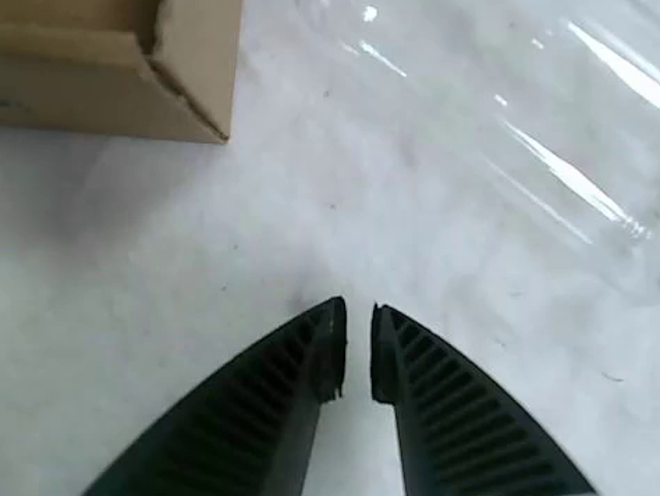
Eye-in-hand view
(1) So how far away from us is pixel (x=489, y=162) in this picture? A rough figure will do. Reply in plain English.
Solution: The camera sees pixel (x=489, y=162) at a depth of 16 centimetres.
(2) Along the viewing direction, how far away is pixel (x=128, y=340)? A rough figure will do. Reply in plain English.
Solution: Pixel (x=128, y=340) sits 16 centimetres from the camera.
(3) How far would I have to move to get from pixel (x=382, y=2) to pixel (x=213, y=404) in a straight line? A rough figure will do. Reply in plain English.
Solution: The distance from pixel (x=382, y=2) to pixel (x=213, y=404) is 11 centimetres.
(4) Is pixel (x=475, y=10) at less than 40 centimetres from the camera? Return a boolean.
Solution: True
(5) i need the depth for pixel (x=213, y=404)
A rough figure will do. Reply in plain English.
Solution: The camera sees pixel (x=213, y=404) at a depth of 10 centimetres.
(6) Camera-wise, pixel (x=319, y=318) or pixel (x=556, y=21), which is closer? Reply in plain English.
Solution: Of pixel (x=319, y=318) and pixel (x=556, y=21), the one in front from the camera's view is pixel (x=319, y=318).
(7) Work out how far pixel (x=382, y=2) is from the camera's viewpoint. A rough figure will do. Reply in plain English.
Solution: By my estimate, pixel (x=382, y=2) is 16 centimetres from the camera.
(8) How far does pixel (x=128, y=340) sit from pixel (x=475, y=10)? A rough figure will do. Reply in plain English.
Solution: The segment joining pixel (x=475, y=10) and pixel (x=128, y=340) has a length of 12 centimetres.
